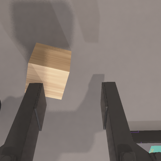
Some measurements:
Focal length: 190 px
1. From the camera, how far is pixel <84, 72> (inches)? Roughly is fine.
7 inches
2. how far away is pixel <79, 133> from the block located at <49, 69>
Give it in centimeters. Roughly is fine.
12 centimeters
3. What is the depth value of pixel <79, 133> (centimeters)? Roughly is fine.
22 centimeters
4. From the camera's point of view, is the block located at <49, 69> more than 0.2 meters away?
no
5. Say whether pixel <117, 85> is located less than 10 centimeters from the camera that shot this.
no
